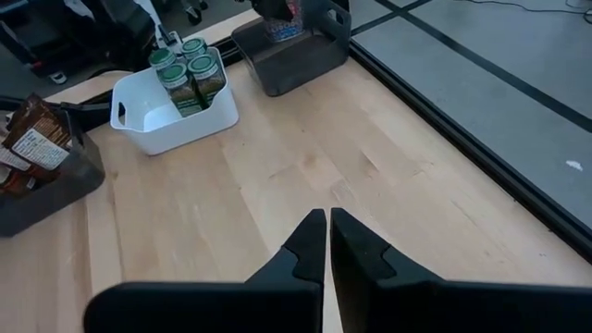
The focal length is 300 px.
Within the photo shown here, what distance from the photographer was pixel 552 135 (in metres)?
1.34

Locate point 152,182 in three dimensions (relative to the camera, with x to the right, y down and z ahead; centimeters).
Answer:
(-23.6, 2.6, 48.8)

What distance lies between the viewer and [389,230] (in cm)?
37.4

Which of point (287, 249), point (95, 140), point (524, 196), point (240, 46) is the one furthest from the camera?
point (95, 140)

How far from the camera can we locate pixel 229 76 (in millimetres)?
615

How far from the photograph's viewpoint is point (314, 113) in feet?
1.68

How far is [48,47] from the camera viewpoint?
2143 mm

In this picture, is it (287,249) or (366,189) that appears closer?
(287,249)

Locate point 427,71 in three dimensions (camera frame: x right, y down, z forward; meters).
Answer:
(0.765, -0.553, 1.720)

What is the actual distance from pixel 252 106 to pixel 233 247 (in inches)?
10.45

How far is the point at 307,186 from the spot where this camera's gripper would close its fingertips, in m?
0.32

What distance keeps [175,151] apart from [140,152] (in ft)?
0.23

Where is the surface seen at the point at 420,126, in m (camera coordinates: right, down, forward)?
(0.192, -0.063, 0.457)

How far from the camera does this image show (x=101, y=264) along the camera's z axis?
0.42 m

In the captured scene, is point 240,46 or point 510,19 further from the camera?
point 510,19

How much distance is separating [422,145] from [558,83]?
5.324ft

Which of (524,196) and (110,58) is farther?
(110,58)

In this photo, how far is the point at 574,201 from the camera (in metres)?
1.16

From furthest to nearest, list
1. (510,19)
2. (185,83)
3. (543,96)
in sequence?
(510,19) > (543,96) > (185,83)

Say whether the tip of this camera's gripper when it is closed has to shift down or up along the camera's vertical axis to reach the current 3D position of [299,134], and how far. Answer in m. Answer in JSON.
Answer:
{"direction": "up", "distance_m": 0.072}

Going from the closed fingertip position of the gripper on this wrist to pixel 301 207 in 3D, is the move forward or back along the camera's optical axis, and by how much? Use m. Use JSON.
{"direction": "forward", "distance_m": 0.305}

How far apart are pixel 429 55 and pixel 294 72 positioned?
5.207ft

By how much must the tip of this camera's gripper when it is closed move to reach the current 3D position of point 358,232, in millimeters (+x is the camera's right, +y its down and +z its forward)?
(7, 0, -26)

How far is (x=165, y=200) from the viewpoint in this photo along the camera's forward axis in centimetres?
46.2

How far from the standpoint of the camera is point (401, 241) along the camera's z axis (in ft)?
1.19

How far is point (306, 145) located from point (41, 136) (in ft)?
1.33

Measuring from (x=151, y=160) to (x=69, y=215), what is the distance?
15.1 cm
